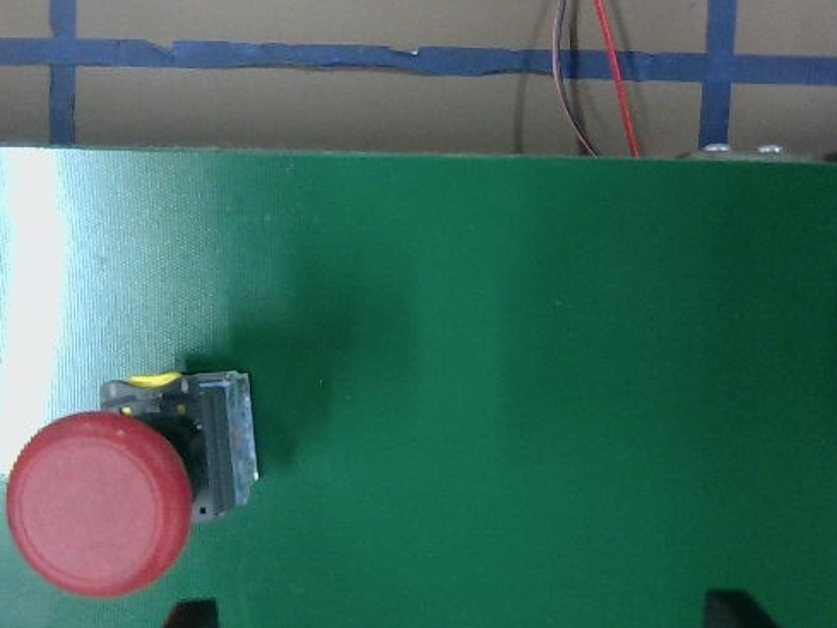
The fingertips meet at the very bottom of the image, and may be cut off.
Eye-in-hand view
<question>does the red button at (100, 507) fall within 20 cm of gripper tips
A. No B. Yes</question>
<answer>B</answer>
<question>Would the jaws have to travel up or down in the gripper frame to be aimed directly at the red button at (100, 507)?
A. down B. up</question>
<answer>B</answer>
